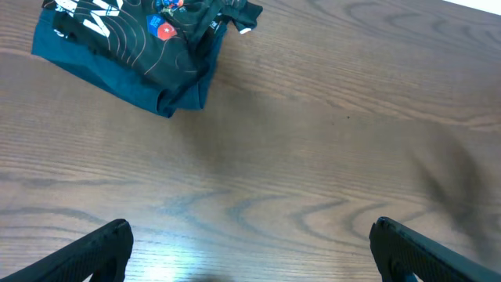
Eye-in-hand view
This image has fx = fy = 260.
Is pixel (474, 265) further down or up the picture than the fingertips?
down

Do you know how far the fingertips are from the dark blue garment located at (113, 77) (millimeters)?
around 373 millimeters

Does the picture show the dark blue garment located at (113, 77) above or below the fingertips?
above

